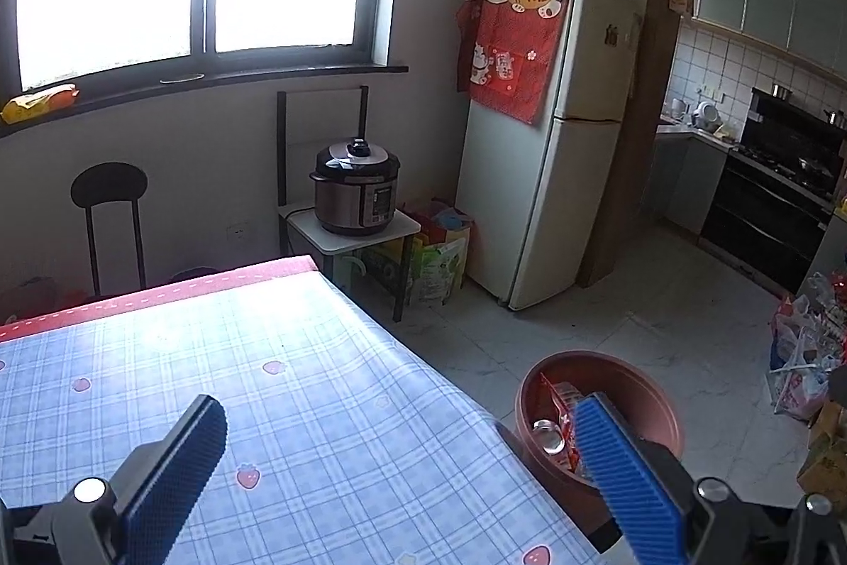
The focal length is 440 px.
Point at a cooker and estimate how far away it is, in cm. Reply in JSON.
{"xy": [356, 174], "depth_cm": 130.2}
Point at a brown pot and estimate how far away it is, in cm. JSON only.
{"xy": [643, 404], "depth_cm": 59.9}
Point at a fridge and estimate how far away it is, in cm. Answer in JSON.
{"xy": [533, 183], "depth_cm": 158.7}
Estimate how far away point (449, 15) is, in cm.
158.7
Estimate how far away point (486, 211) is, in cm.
184.4
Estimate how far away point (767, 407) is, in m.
1.446
